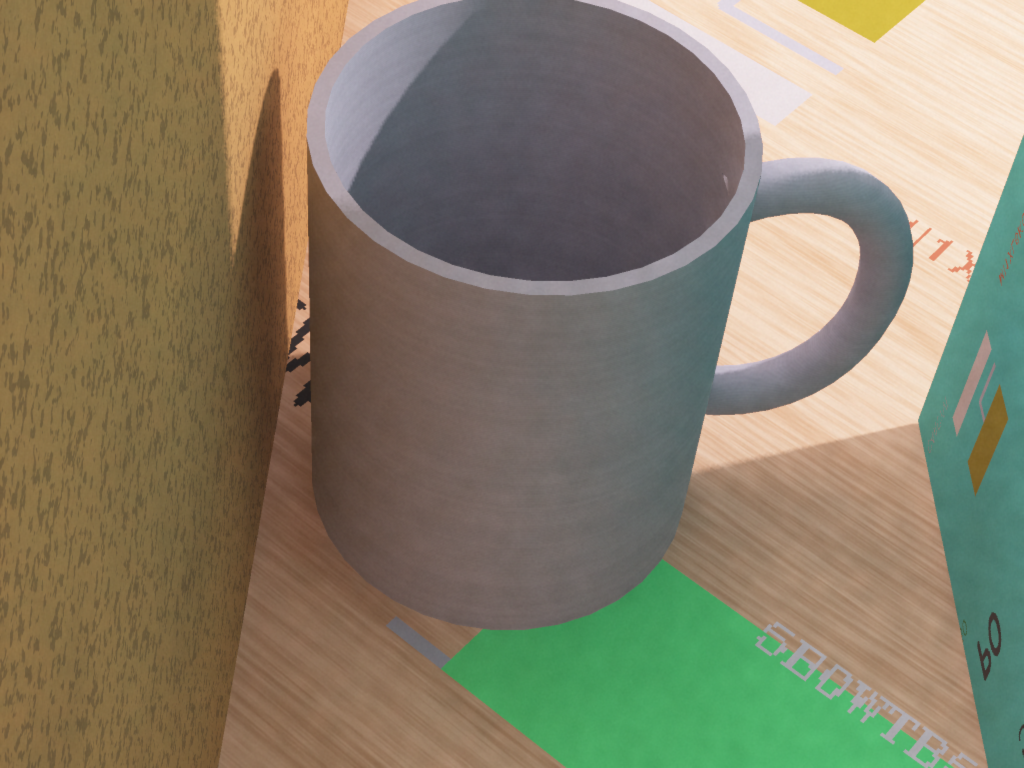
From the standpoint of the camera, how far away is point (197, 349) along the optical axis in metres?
0.273

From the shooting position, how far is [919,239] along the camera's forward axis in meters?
0.443

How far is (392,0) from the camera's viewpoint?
48.6cm

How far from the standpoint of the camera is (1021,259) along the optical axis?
0.342 metres

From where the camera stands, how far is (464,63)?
350mm

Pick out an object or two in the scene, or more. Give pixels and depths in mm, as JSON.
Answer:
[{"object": "mug", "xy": [544, 388], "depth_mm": 310}]

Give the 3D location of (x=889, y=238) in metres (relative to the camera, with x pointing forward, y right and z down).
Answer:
(0.343, 0.068, -0.026)

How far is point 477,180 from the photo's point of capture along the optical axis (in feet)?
1.226

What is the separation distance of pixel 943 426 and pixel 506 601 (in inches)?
3.91

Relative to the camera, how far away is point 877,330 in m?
0.363

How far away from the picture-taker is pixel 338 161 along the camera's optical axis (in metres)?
0.337

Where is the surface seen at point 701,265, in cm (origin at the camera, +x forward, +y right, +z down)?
(30.3, 3.0, -1.9)

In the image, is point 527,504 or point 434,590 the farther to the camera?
point 434,590

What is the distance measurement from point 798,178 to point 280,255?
10.5 cm

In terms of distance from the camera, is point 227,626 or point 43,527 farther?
point 227,626

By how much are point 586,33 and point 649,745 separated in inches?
5.17

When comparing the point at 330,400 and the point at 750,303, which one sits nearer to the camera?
the point at 330,400

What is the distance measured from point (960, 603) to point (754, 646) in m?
0.042
